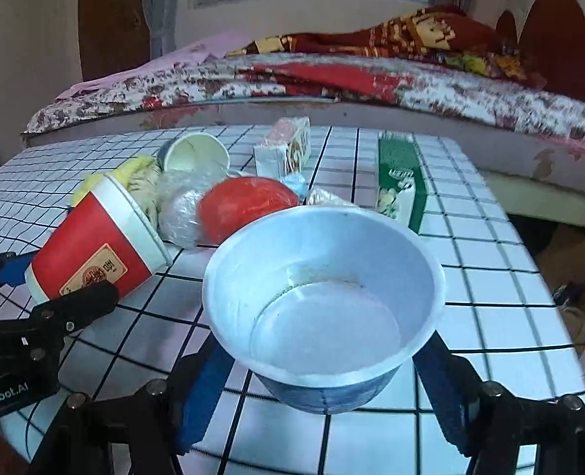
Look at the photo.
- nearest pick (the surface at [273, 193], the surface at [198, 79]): The surface at [273, 193]
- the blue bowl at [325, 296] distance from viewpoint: 13 cm
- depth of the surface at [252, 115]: 55 cm
